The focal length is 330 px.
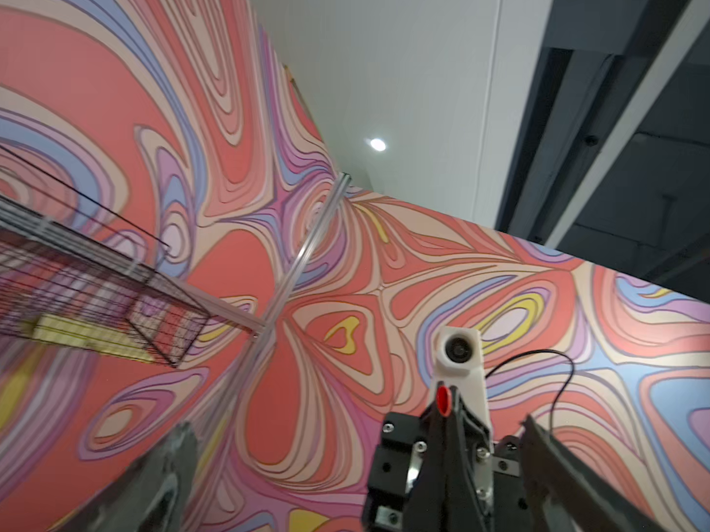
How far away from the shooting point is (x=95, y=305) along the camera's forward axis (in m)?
0.525

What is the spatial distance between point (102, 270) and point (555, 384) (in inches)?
34.82

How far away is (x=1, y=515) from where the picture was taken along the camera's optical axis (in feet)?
1.679

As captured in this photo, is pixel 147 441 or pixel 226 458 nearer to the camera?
pixel 147 441

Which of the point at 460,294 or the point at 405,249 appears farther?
the point at 405,249

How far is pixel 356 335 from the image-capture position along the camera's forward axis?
86.7 cm

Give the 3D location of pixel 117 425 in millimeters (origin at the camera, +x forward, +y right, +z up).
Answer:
(650, -468, -293)

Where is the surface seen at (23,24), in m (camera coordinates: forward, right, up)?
(0.365, -0.383, 0.262)

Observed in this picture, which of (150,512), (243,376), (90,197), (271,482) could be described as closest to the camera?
(150,512)

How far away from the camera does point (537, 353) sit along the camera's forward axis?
74.9 centimetres

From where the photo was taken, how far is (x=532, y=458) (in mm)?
87

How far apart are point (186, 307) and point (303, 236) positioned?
40.5cm

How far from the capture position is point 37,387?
0.501 meters

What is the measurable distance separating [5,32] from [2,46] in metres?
0.015

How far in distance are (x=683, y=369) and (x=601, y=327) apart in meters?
0.152

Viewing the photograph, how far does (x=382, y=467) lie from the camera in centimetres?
21.9

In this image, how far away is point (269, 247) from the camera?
873mm
